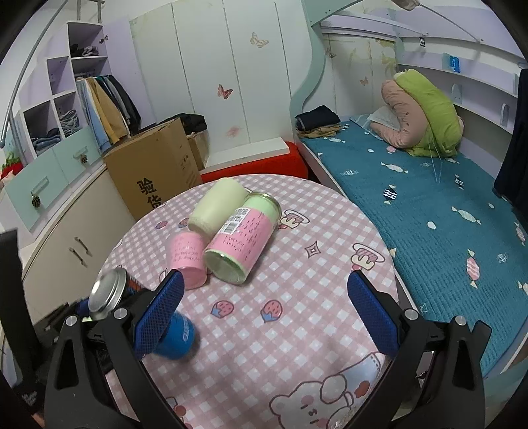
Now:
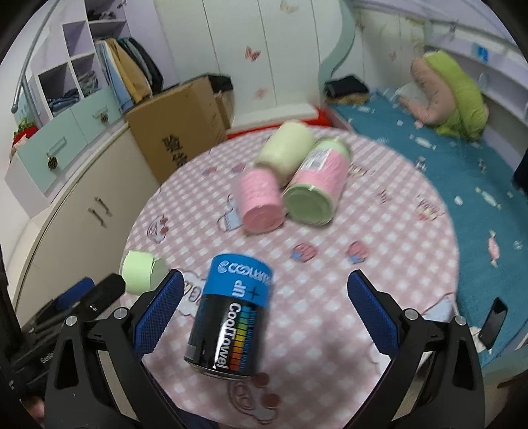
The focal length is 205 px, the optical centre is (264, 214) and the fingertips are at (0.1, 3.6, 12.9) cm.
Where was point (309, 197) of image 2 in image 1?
[223, 261]
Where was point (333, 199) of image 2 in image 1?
[245, 262]
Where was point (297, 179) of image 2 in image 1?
[213, 243]
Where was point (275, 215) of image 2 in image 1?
[197, 275]
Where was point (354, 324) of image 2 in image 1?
[259, 378]
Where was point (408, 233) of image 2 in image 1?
[333, 288]
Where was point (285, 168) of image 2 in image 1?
[211, 228]
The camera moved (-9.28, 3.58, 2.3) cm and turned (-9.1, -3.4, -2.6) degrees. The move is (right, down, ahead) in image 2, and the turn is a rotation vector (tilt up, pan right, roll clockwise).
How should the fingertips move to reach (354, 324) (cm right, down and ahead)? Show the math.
In image 1: (259, 378)
Lens distortion: too large to triangulate
Depth ≈ 17.0 cm
Right of the camera ≈ 9.2 cm
Down from the camera ≈ 11.1 cm
From the fingertips = (right, down, depth) − fingertips = (9.2, 11.1, 17.0) − (0.1, 3.6, 12.9) = (9.1, 7.5, 4.1) cm
If I closed now, would that point be between the fingertips? no
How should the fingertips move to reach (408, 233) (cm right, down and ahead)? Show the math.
In image 1: (333, 288)
Lens distortion: too large to triangulate
Depth ≈ 22.2 cm
Right of the camera ≈ 19.2 cm
Down from the camera ≈ 2.5 cm
From the fingertips = (right, down, depth) − fingertips = (19.2, 2.5, 22.2) − (0.1, 3.6, 12.9) = (19.1, -1.1, 9.3) cm
If I closed now, would that point be between the fingertips? no
